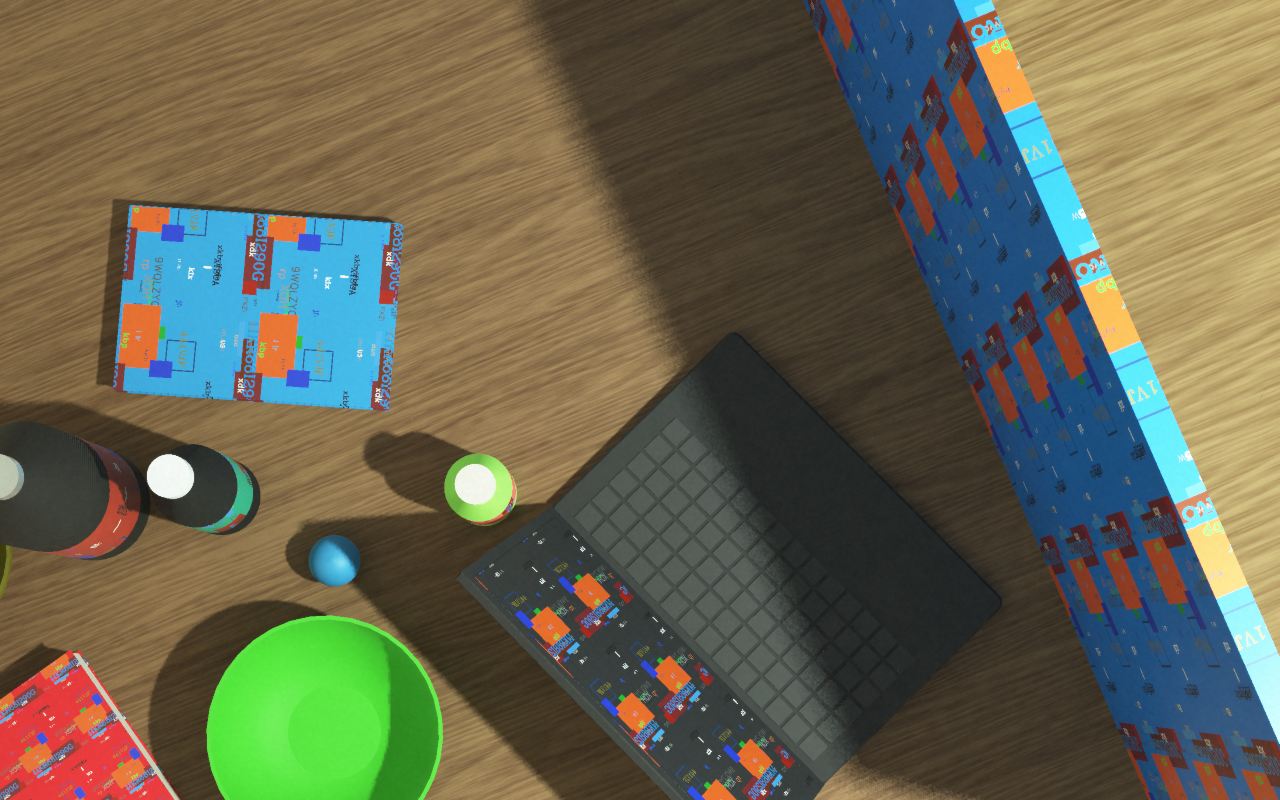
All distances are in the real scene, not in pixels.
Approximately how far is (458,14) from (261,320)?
0.29 metres

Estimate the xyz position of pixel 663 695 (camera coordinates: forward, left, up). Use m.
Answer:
(1.977, -0.017, -0.219)

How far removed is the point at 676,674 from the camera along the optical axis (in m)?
2.02

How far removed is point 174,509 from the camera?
1.93m

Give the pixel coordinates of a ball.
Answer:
(334, 560)

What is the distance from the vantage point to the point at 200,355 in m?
2.08

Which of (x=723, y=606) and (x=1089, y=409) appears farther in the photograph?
(x=723, y=606)

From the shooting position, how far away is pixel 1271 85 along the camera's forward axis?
3.06 meters

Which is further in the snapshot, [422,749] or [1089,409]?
[422,749]

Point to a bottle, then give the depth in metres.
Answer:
(204, 489), 1.915 metres

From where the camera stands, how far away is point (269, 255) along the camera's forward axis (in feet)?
6.85

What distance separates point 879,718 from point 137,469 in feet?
2.00

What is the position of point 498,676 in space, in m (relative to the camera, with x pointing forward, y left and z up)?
(2.074, 0.110, -0.215)

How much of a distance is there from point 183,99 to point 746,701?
2.135 ft

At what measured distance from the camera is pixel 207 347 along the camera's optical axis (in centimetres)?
208.2

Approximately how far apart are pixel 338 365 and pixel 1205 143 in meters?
1.34

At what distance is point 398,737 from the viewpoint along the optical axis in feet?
6.76

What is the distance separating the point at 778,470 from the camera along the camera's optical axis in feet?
6.81
